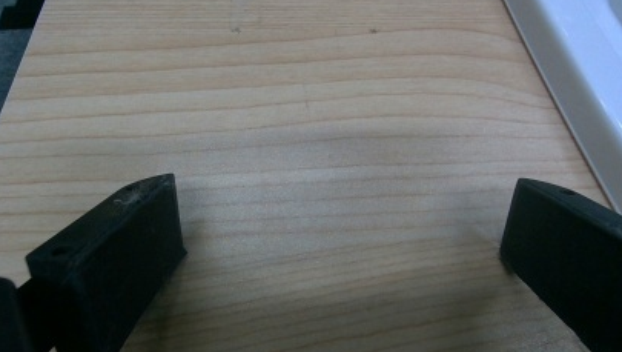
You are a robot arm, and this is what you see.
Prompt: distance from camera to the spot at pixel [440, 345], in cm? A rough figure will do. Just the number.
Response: 9

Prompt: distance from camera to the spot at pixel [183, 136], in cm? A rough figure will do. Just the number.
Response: 11

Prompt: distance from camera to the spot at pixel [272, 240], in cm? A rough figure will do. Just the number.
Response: 10

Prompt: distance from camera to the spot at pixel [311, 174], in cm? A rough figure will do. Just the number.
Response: 11

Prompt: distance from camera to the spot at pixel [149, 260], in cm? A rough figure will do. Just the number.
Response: 7

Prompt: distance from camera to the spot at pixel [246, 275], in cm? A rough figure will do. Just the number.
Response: 9

